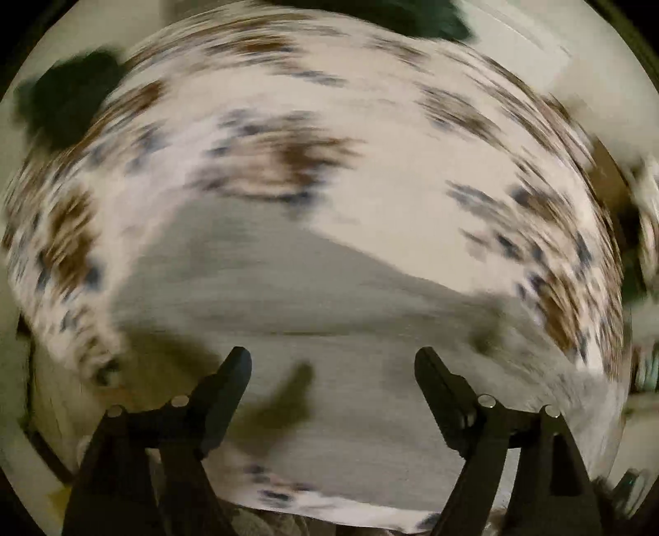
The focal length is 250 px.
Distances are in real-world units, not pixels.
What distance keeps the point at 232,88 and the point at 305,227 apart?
295mm

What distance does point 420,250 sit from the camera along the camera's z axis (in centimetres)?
24.9

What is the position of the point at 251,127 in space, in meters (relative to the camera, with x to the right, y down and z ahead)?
(-0.103, -0.195, 0.268)

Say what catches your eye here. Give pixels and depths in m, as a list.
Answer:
- floral blanket (391,197): 0.264 m

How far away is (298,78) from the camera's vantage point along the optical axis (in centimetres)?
32.2

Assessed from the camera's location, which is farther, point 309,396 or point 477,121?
point 477,121

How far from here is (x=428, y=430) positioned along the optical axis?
204 millimetres

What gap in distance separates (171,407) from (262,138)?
29.5 centimetres

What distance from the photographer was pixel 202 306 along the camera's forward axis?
0.636ft

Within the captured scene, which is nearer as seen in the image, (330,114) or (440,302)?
(440,302)

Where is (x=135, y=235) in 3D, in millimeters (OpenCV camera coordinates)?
(-209, -48, 206)

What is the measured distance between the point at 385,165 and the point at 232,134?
19.5 cm

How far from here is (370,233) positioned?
246 mm

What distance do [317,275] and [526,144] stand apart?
0.609 meters

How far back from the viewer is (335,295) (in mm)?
217

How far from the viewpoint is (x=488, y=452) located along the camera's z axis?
46 millimetres

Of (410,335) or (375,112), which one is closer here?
(410,335)

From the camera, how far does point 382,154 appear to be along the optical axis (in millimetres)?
285
